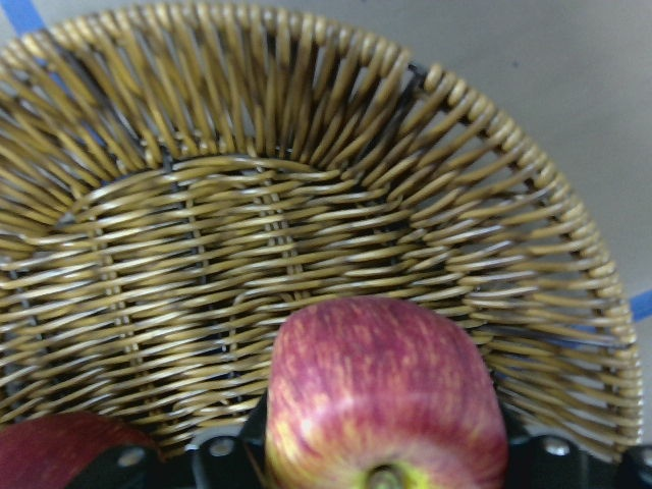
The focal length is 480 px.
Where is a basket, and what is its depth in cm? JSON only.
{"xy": [218, 168], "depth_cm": 16.5}
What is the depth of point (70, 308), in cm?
17.3
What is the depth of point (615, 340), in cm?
14.7
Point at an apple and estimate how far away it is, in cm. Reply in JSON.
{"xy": [383, 401], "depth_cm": 10.3}
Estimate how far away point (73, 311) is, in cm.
17.3
